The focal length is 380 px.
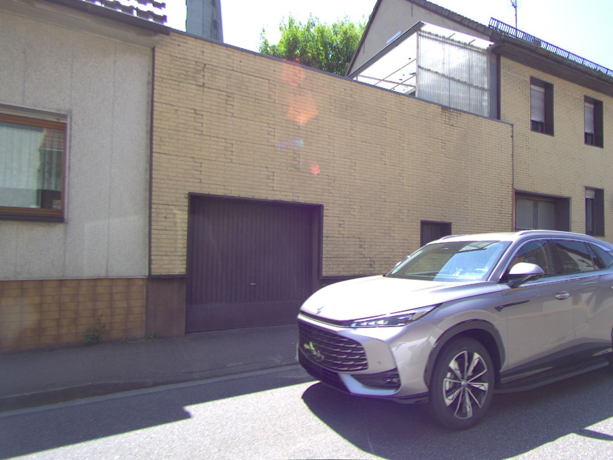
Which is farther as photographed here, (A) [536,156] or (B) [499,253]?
(A) [536,156]

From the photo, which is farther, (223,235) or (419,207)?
(419,207)

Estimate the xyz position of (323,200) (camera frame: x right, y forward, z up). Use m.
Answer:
(0.31, 7.00, 0.53)

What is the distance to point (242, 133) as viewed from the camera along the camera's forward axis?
251 inches

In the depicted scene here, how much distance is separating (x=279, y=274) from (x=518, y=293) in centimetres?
432

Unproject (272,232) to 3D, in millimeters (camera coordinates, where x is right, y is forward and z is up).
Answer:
(-611, 6954, -52)

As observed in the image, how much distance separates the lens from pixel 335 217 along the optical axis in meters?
7.12

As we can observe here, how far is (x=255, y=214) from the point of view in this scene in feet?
22.4

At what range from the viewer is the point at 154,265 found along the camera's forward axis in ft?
18.8

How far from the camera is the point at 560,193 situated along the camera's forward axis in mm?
10682

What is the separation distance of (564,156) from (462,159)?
4.60 m

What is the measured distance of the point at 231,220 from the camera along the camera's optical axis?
6.61m

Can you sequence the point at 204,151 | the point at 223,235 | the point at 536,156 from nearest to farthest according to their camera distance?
1. the point at 204,151
2. the point at 223,235
3. the point at 536,156

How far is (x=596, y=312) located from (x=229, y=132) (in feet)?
18.2

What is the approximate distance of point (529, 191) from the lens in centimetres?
1043

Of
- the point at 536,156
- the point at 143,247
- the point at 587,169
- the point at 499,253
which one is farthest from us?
the point at 587,169

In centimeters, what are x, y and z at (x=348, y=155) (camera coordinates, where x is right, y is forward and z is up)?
(83, 729, 138)

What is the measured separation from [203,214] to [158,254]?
1047 millimetres

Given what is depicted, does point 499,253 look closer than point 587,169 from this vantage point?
Yes

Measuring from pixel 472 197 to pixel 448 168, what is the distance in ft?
3.26

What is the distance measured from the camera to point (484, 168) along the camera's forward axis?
29.4 feet

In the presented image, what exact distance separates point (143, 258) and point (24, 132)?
7.62 feet

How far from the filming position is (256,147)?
647 cm
